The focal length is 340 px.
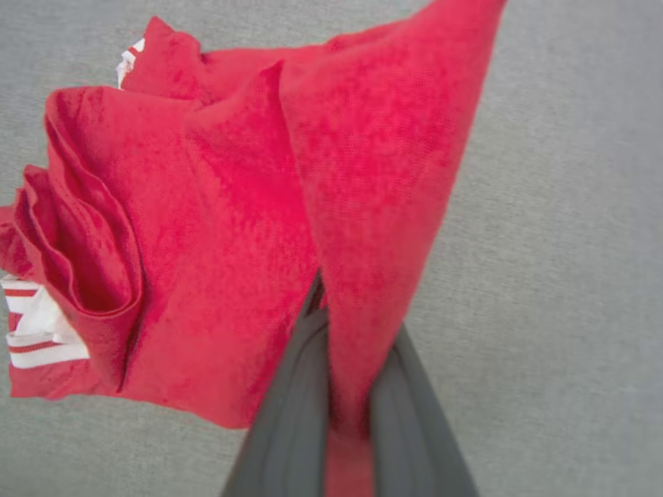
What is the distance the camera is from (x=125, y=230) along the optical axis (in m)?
0.169

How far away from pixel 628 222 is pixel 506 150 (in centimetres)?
9.3

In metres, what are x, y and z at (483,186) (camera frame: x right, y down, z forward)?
(0.090, -0.037, 0.198)

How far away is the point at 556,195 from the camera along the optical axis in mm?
203

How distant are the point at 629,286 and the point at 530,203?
3.21 inches

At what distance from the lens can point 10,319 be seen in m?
0.158

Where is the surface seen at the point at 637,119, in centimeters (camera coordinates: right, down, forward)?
(21.8, -9.2, 22.5)

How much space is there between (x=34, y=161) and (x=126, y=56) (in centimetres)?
7.5

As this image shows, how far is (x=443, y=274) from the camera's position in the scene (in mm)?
189

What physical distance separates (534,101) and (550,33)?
6.4 cm

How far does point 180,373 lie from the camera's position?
162 millimetres

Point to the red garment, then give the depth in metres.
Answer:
[213, 228], 0.167 metres

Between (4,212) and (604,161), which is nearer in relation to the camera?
(4,212)

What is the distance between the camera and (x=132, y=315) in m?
0.161

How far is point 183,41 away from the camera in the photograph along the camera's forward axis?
18.4 cm

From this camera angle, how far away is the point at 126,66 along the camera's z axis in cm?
18.8

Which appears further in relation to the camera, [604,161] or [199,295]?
[604,161]
